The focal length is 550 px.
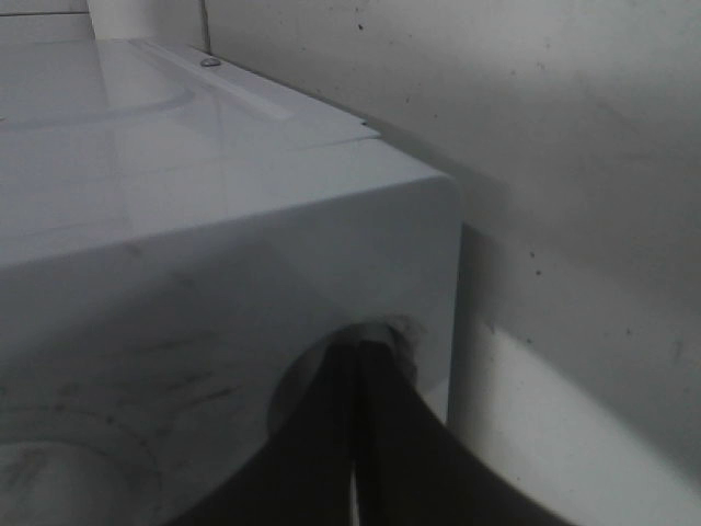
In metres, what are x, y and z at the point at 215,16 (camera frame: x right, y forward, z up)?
(-0.075, 0.305, 0.124)

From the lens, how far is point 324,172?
111mm

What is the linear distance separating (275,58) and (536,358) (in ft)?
0.574

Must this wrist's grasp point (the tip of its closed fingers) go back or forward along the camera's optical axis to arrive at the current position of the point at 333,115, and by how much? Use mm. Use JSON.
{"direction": "forward", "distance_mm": 38}

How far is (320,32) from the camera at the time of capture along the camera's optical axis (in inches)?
7.87

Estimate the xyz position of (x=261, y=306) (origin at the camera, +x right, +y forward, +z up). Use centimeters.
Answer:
(-1.6, 9.9, -1.2)

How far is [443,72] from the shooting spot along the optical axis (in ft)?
0.463

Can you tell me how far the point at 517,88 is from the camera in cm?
12.0

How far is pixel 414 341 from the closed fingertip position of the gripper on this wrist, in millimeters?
17

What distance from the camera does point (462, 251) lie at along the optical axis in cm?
14.8

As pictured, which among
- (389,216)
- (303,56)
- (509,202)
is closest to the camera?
(389,216)

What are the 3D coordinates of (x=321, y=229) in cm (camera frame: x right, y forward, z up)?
(-0.5, 10.0, 0.2)

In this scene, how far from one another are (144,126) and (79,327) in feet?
0.236

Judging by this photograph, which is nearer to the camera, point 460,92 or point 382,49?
point 460,92

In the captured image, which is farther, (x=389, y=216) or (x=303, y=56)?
(x=303, y=56)

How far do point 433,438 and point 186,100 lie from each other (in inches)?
5.30

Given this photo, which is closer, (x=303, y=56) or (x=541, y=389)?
(x=541, y=389)

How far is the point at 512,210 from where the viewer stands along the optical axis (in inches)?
5.05

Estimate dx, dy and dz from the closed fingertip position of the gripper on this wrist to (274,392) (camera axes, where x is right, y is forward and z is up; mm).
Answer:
(-15, -14, 2)

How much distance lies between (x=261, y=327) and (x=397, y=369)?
2.7cm

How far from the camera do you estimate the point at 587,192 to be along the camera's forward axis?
109 mm

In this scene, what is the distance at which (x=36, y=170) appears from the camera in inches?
4.30

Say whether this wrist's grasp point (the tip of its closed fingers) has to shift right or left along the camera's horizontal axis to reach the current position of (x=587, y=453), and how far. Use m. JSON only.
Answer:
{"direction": "right", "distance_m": 0.052}

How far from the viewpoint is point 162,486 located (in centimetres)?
10.0

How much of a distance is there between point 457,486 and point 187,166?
0.265 feet

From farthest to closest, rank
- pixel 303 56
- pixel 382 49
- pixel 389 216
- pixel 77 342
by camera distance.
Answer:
1. pixel 303 56
2. pixel 382 49
3. pixel 389 216
4. pixel 77 342

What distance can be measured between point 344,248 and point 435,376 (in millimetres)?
45
